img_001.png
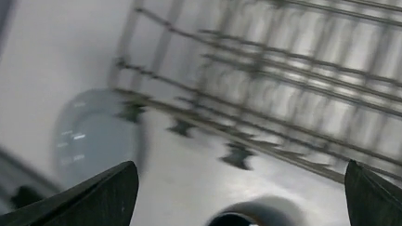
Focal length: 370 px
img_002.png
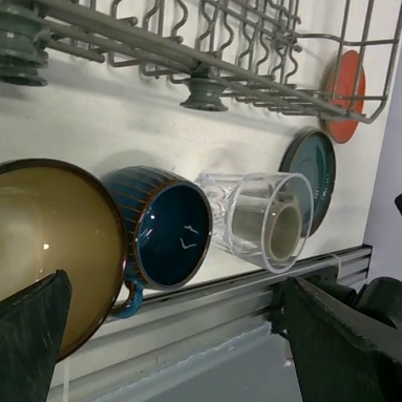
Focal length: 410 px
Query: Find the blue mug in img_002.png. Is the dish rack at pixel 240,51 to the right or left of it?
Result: right
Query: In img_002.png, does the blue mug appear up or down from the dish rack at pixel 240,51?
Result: down
